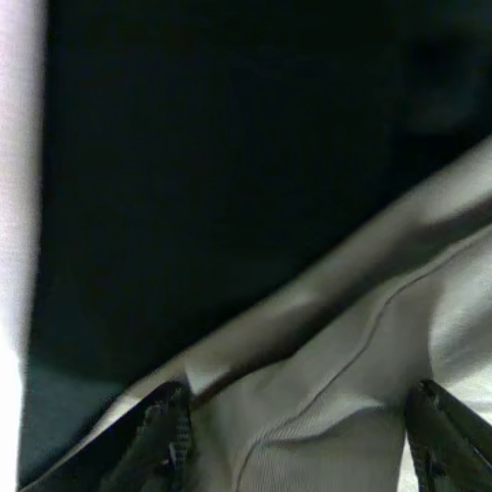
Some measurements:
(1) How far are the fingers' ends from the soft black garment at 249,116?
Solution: 60 millimeters.
